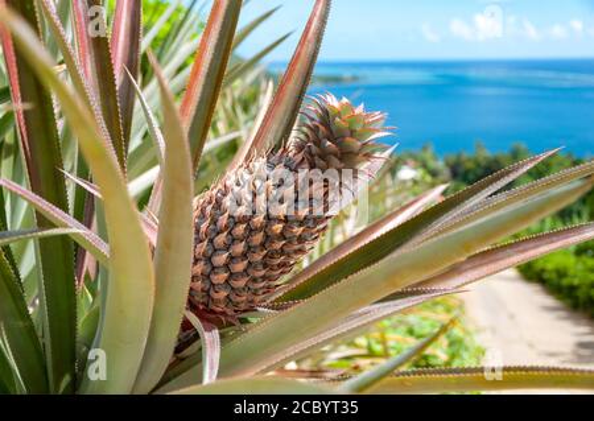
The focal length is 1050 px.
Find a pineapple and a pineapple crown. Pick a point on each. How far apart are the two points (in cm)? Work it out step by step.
Pineapple: at (265, 231), depth ≈ 92.8 cm
Pineapple crown: at (337, 135), depth ≈ 92.0 cm
Gap across the image ≈ 10.5 cm
Depth gap = 92.8 − 92.0 = 0.8 cm
Distance = √(gap across the image² + depth gap²) = √(10.5² + 0.8²) = 10.5 cm
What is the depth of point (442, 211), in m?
0.918
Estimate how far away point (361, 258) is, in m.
0.923
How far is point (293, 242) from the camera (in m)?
0.937
